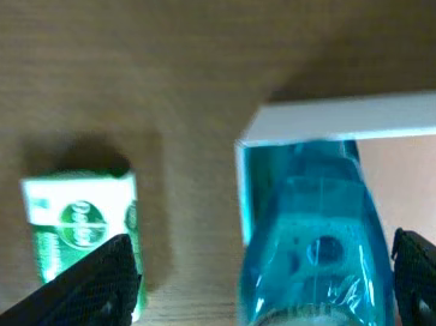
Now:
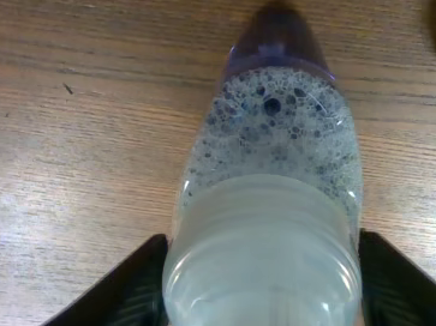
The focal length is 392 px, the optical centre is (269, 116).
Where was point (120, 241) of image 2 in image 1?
out of view
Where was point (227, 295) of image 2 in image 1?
out of view
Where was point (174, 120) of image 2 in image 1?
out of view
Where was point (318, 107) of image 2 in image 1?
moved
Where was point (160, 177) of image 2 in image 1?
out of view
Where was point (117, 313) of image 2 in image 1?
on the gripper
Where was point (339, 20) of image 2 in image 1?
out of view
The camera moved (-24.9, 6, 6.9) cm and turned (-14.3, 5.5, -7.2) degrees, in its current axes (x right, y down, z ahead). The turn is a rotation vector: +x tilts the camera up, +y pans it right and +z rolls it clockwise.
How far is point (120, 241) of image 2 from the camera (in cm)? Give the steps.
Same point in image 1: out of view, so can't triangulate
Estimated depth ≈ 23.3 cm
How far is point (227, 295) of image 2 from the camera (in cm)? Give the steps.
Same point in image 1: out of view, so can't triangulate
Estimated depth ≈ 6.7 cm
